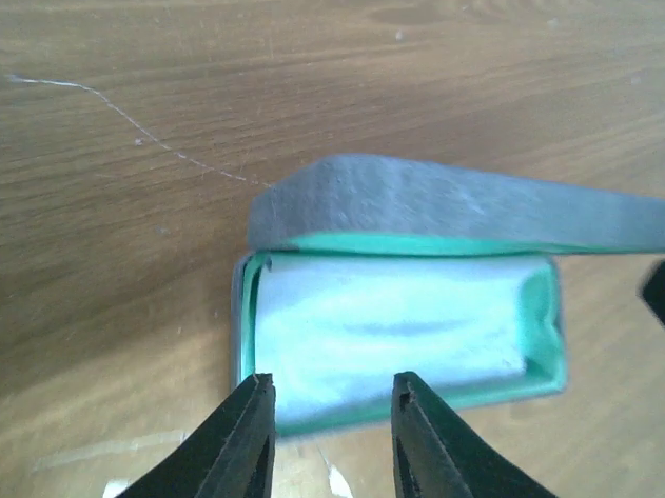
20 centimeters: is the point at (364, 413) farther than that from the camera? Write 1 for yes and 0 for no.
0
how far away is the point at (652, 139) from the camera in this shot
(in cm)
28.9 centimeters.
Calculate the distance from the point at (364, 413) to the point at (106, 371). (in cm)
9.2 centimeters.
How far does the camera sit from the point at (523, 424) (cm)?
20.9 centimeters.
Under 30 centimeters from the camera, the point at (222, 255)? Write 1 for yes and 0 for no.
1
